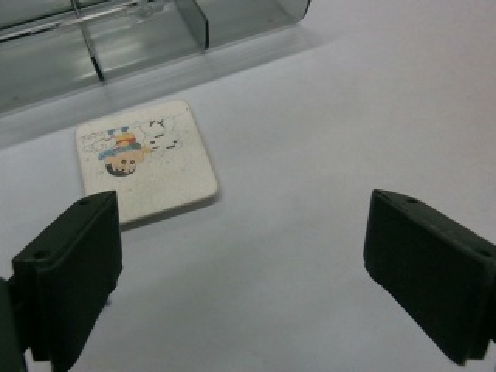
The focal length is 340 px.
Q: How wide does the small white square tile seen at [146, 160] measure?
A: 5.9 centimeters
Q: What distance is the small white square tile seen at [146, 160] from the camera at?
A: 15.9 centimeters
